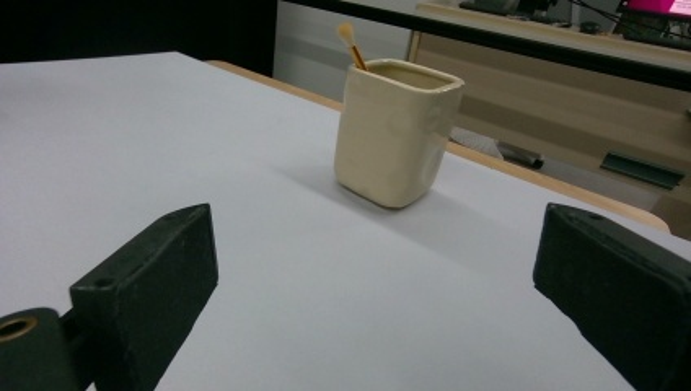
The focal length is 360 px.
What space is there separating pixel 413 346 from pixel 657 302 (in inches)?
5.81

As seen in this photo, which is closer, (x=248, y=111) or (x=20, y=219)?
(x=20, y=219)

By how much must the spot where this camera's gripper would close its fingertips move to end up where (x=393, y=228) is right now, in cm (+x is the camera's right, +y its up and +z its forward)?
(3.0, -2.1, 17.3)

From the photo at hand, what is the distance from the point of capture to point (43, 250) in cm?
21.4

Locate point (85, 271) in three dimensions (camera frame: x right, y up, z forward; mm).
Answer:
(-152, -45, 207)

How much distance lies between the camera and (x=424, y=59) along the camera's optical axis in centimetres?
144.1

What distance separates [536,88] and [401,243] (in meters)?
1.246

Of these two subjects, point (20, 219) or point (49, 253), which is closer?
point (49, 253)

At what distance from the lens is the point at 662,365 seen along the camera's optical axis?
6.2 centimetres

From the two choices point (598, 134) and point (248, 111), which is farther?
point (598, 134)

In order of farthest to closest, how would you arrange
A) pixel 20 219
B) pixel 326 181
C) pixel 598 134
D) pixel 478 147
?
pixel 478 147 → pixel 598 134 → pixel 326 181 → pixel 20 219

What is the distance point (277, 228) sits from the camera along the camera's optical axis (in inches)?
10.42

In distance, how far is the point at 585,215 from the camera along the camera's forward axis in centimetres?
8.3

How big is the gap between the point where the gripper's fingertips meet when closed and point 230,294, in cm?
13.2

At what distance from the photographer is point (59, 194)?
0.261 m

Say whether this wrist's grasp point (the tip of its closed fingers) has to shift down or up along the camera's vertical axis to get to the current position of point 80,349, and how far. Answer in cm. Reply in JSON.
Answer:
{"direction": "down", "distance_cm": 1.8}

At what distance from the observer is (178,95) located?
48.0 centimetres

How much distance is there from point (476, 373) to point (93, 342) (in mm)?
182

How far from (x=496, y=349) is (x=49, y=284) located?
25.2 centimetres

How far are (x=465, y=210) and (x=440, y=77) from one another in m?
0.122

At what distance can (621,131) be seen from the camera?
3.798ft

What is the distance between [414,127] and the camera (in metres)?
0.261

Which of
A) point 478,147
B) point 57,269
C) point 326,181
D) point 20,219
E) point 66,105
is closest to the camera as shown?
point 57,269

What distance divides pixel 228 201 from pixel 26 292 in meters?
0.133

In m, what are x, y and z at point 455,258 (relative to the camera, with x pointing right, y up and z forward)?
(0.083, -0.047, 0.265)

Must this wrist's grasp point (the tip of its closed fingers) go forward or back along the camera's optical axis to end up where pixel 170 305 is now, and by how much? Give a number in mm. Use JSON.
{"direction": "back", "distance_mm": 41}

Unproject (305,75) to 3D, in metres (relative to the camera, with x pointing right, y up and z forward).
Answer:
(-0.200, 0.609, 1.804)
